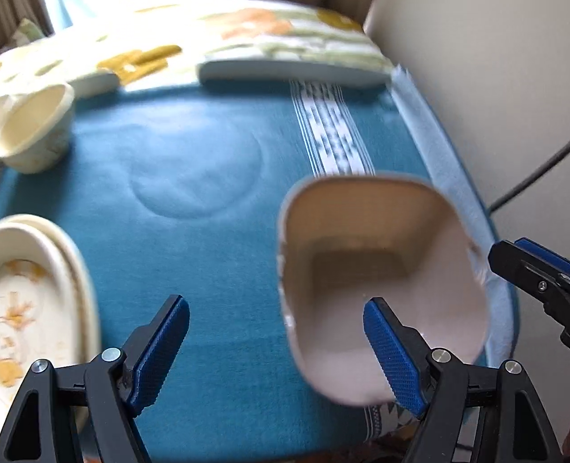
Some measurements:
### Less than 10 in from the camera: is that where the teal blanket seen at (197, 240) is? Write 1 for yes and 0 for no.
1

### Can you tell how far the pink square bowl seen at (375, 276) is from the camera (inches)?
8.6 in

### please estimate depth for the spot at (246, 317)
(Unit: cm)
19.1 cm

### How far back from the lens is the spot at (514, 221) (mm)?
494 mm

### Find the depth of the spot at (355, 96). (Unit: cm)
33.3 cm

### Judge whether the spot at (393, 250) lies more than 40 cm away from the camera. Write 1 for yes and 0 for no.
0

